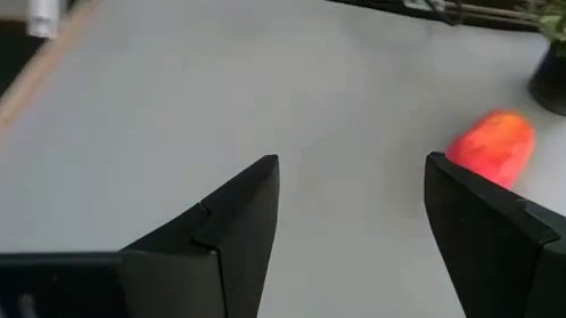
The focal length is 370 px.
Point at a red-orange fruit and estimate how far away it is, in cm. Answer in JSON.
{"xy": [492, 146], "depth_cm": 31.1}
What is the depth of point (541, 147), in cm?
38.1
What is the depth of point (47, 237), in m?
0.278
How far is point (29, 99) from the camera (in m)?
0.348
